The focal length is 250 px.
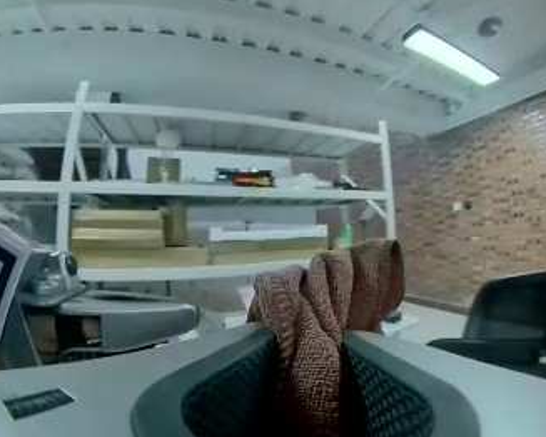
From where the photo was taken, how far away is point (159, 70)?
88.38 inches

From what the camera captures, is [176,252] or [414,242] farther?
[414,242]

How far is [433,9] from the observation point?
166.9cm

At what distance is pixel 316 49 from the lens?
2.50 metres

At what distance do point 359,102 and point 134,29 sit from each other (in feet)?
9.15

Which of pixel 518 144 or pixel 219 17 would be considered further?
pixel 518 144

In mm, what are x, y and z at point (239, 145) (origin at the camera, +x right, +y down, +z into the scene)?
(-316, -663, 2249)

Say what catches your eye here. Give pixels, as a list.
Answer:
- cloth (314, 354)

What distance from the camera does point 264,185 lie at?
1672 mm

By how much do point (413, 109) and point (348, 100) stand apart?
120.2cm

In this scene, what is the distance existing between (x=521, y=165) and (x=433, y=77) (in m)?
1.68

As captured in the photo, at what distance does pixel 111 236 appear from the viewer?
1344 millimetres

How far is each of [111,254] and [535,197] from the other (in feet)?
13.94

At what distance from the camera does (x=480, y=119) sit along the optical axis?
274.7 cm

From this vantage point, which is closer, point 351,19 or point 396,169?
point 351,19

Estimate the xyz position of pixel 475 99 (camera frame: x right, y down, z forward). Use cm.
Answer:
(295.1, -173.6, 273.9)

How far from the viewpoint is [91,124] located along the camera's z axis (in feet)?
4.94

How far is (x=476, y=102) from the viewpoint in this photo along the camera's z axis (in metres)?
2.72
